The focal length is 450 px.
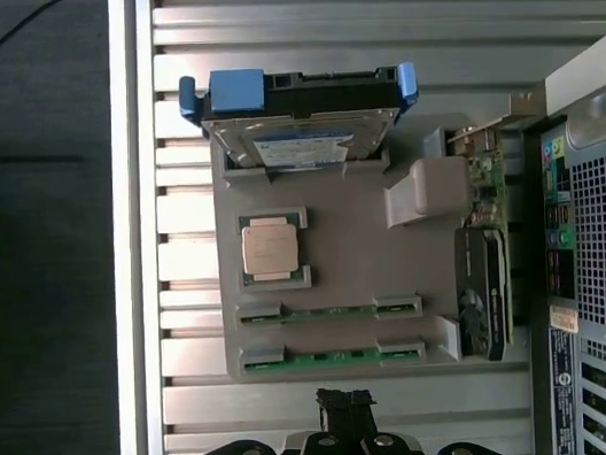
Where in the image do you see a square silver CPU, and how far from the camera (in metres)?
(272, 245), 0.360 metres

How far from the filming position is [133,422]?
37.7 centimetres

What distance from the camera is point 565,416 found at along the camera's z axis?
35.2 centimetres

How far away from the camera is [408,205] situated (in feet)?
0.986

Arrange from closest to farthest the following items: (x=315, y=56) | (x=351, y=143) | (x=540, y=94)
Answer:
(x=351, y=143) → (x=540, y=94) → (x=315, y=56)

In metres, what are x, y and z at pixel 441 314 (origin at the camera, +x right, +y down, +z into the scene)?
(0.114, 0.071, 0.366)

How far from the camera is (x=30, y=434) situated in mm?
1240

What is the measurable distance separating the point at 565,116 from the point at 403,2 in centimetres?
16.9

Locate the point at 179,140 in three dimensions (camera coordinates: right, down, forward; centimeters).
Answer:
(-10.4, -7.3, 39.0)

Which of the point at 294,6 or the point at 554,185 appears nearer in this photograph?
the point at 554,185

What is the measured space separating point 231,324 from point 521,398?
0.828 ft

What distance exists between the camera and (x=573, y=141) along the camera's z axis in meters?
0.318

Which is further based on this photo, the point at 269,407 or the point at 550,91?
the point at 269,407

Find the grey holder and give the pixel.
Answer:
[352, 251]

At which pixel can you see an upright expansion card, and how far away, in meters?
(483, 290), 0.301 meters

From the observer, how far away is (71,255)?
1.266 m

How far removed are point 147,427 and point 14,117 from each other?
4.078 ft

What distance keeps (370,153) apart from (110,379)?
3.837 feet

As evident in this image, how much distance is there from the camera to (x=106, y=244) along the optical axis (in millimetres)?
1263

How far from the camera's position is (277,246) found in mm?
360
